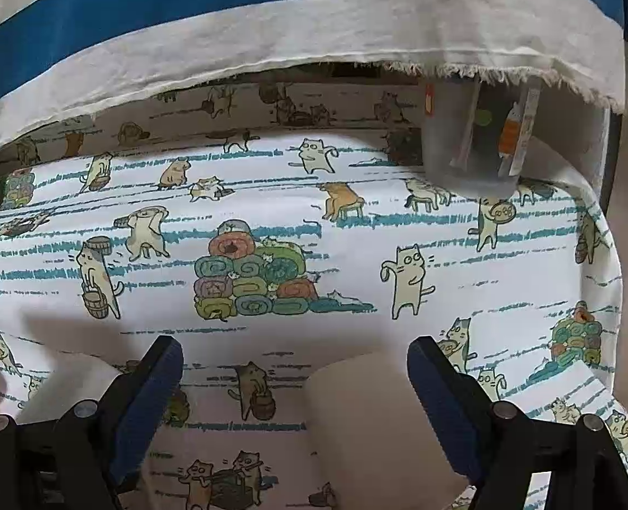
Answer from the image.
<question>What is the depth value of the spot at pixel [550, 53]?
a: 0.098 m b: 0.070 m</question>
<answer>a: 0.098 m</answer>
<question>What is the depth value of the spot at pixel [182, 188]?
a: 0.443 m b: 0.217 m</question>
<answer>b: 0.217 m</answer>
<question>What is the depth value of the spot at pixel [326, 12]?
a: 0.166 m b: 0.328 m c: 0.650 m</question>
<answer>a: 0.166 m</answer>
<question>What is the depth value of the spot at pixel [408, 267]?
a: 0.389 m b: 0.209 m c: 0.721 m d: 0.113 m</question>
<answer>b: 0.209 m</answer>
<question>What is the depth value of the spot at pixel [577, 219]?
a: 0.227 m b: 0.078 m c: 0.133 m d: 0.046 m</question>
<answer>a: 0.227 m</answer>
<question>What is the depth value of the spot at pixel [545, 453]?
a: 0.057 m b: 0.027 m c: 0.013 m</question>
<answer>a: 0.057 m</answer>
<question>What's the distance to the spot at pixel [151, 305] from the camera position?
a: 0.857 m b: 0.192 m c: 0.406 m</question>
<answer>b: 0.192 m</answer>
